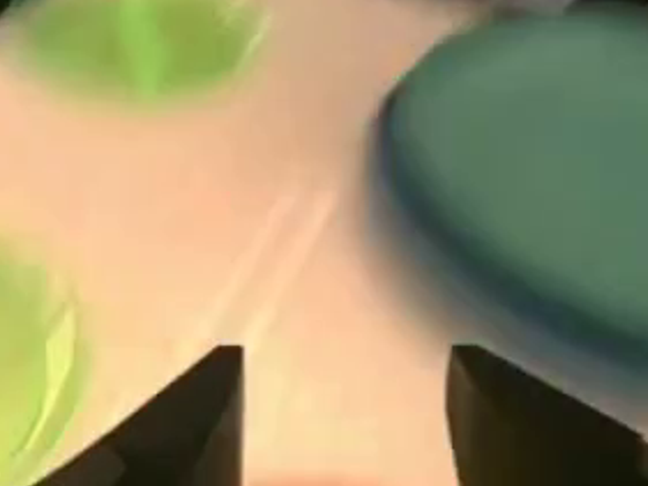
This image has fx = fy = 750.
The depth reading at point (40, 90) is 15.6 inches.
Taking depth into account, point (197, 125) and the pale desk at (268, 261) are 4.0 inches apart.
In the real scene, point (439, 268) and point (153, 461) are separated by 11.1 inches, point to point.
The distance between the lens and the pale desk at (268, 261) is 13.3 inches.
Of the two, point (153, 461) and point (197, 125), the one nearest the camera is point (153, 461).
